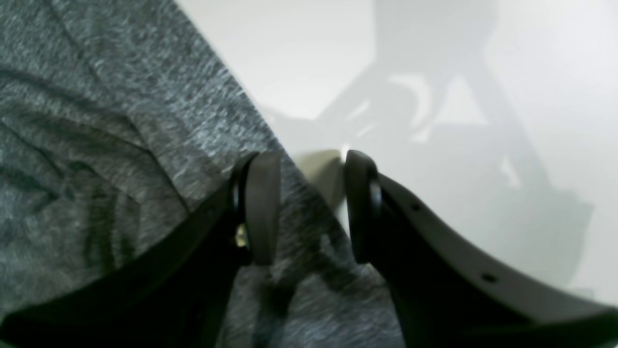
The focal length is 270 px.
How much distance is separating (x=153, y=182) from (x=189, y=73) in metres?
0.048

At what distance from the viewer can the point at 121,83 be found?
104 mm

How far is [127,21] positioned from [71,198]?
0.079 meters

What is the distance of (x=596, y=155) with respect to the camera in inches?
4.01

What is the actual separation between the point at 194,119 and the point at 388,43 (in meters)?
0.082

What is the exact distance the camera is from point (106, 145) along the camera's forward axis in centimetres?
10.9

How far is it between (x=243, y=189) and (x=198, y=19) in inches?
2.90

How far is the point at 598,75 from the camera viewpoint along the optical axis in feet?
0.307

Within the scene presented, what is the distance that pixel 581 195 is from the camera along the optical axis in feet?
0.354

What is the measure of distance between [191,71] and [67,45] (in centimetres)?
4.7

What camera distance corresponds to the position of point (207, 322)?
7.2cm

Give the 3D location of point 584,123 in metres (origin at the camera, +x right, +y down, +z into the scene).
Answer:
(0.104, -0.019, 0.099)

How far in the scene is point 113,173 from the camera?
4.37 inches

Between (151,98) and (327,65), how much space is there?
0.234ft

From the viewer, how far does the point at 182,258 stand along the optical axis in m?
0.061

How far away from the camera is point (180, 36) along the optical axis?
10.9 centimetres

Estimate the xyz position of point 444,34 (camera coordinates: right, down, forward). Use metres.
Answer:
(0.049, -0.051, 0.096)

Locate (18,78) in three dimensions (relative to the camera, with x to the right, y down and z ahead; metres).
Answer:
(-0.117, -0.039, 0.104)
